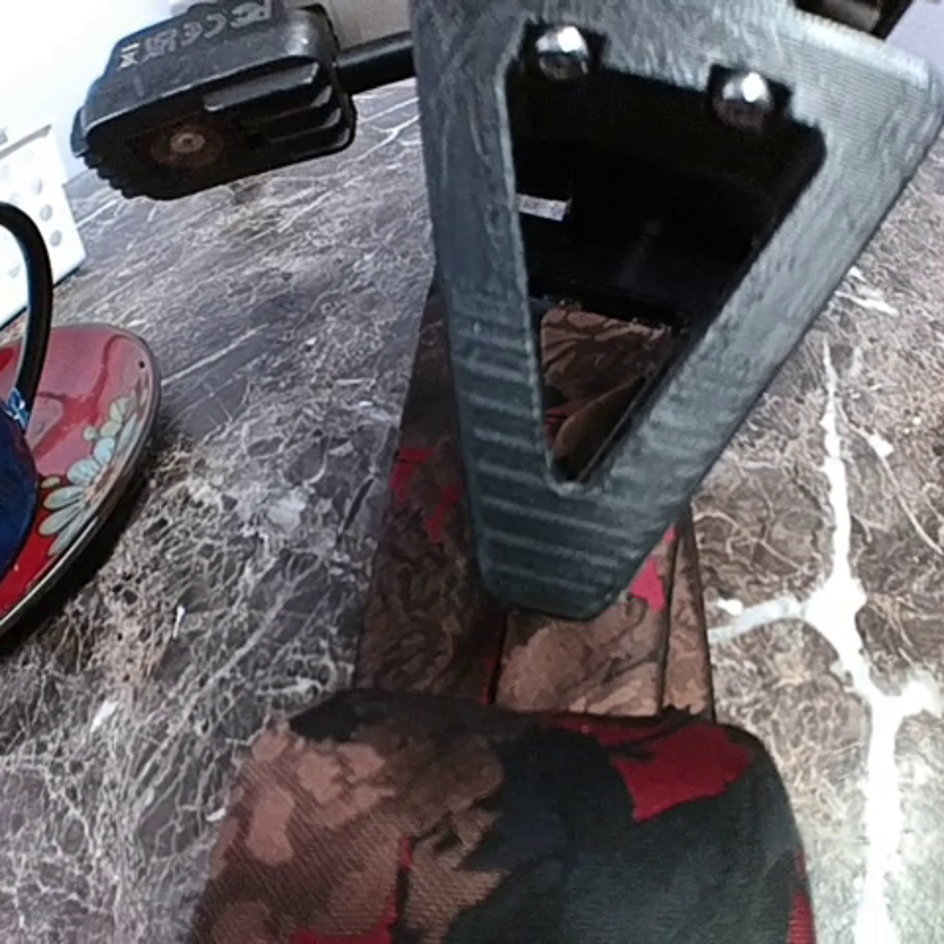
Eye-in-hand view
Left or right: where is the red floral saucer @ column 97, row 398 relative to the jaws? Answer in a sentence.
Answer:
In the photo, the red floral saucer is found to the left of the gripper.
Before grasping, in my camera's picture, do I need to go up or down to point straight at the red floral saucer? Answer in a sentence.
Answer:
To point straight at the red floral saucer, the robot's hand shifts in its camera picture up.
